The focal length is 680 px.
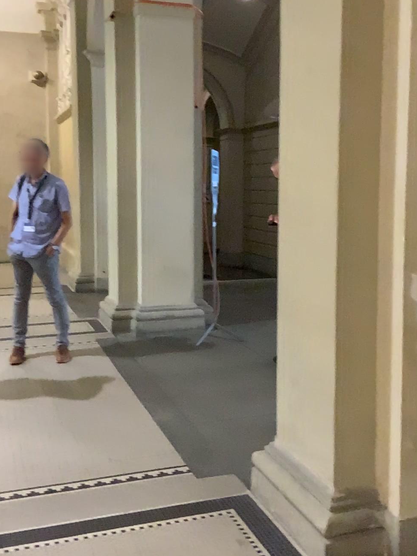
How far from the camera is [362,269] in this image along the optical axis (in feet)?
8.75

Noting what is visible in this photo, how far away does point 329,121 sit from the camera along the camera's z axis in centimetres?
270

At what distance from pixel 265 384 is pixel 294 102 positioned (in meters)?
2.66

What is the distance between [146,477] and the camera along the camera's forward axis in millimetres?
3524

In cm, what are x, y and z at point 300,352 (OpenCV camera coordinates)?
(39, 32, 293)

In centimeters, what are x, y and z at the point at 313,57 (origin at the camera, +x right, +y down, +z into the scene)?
(42, -89, 270)

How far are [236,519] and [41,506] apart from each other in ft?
2.96

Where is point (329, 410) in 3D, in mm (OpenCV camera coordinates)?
(491, 534, 2790)

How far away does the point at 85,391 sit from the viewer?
4833 millimetres

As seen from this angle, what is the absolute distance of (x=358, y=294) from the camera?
106 inches

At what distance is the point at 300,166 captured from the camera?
9.33ft

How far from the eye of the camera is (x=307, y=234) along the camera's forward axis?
286 cm

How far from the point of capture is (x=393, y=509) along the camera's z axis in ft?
8.79

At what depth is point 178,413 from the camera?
4.44 metres
